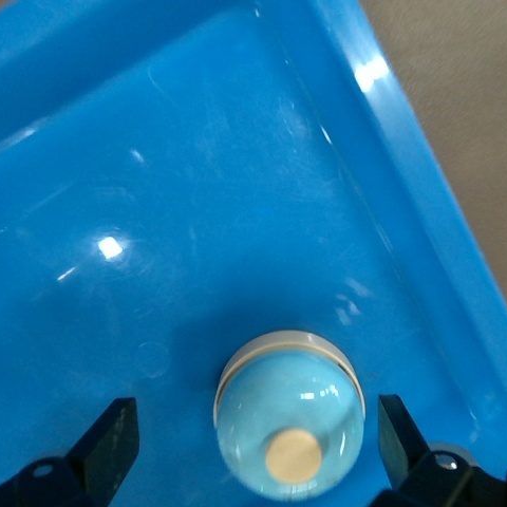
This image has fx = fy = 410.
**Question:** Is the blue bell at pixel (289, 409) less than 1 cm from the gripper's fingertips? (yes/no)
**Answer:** No

